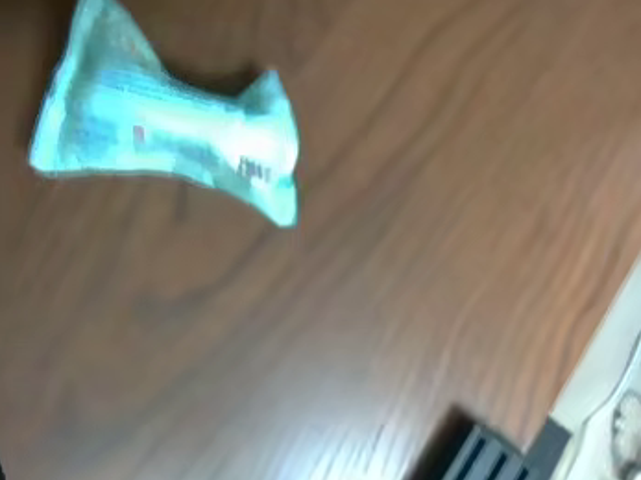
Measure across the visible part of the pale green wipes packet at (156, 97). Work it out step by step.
Actual span ≈ 11.2 cm
Opposite edges: (55, 76), (293, 126)
Apparent span = √((293 - 55)² + (126 - 76)²) = 243 px
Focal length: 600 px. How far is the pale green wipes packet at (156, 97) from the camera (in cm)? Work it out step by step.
Depth = focal length × actual span / apparent span = 600 × 11.2 / 243 = 27.7 cm
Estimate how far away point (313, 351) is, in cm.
35.0
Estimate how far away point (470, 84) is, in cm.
37.8
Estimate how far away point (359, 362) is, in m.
0.361
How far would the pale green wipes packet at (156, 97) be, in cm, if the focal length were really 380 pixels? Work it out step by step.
Depth = focal length × actual span / apparent span = 380 × 11.2 / 243 = 17.5 cm
